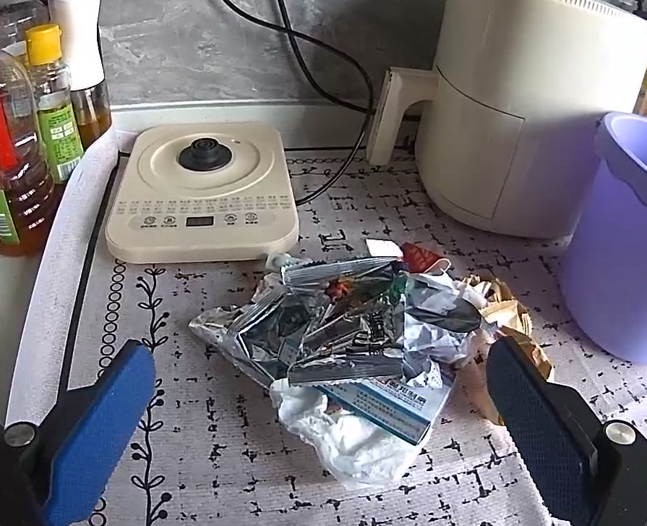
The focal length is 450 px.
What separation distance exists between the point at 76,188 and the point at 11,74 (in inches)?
5.47

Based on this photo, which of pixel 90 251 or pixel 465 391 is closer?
pixel 465 391

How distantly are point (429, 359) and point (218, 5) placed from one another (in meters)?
0.424

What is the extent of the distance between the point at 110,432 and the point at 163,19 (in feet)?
1.569

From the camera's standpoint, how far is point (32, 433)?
70 mm

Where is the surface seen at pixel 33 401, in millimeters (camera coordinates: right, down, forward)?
(-192, 97, 242)

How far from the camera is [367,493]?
246 mm

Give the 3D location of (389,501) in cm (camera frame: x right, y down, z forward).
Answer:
(4.0, 14.6, 24.3)

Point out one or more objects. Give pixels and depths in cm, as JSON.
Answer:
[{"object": "cream air fryer", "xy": [528, 99], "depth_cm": 33.6}, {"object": "cream induction cooker", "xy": [203, 193], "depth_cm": 40.6}]

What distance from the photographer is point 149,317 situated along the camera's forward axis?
12.91 inches

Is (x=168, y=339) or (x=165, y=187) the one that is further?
(x=165, y=187)

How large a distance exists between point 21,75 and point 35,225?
0.136m

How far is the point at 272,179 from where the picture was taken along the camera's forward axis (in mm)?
431

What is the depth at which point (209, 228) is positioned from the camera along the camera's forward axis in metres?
0.369

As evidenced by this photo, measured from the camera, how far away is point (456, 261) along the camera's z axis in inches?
16.10

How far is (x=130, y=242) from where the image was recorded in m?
0.345

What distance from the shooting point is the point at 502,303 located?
301 millimetres

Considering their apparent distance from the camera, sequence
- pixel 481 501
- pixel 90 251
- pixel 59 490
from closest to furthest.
pixel 59 490 → pixel 481 501 → pixel 90 251
